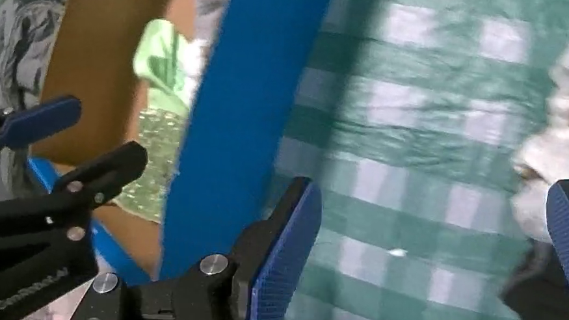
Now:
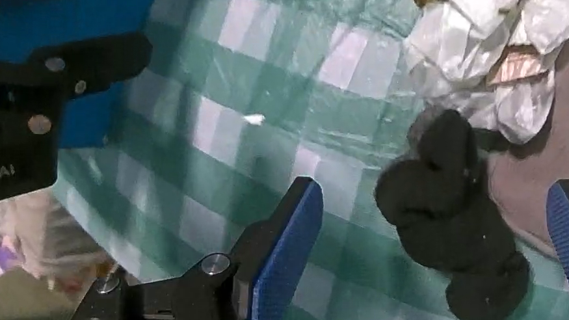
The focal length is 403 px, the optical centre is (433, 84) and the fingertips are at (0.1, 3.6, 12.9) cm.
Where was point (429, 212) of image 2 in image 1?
[548, 307]
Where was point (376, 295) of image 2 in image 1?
out of view
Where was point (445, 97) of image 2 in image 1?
[546, 237]
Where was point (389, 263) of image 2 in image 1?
out of view
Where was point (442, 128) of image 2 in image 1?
[546, 257]
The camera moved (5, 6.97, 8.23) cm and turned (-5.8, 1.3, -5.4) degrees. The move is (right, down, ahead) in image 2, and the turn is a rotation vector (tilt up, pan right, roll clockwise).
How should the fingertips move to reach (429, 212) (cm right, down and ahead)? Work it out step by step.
In image 1: (548, 307)
Lens distortion: too large to triangulate
Depth ≈ 13.2 cm
Right of the camera ≈ -0.1 cm
Down from the camera ≈ 4.4 cm
Offset = (right, down, depth) − fingertips = (-0.1, 4.4, 13.2) − (0.1, 3.6, 12.9) = (-0.2, 0.8, 0.3) cm
Between the fingers? yes
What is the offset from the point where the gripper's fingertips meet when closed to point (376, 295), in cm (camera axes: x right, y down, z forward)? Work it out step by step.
In image 1: out of view, so can't triangulate
Depth ≈ 17.3 cm
Right of the camera ≈ -2.7 cm
Down from the camera ≈ 10.2 cm
Offset = (right, down, depth) − fingertips = (-2.7, 10.2, 17.3) − (0.1, 3.6, 12.9) = (-2.8, 6.6, 4.4) cm
Between the fingers? no
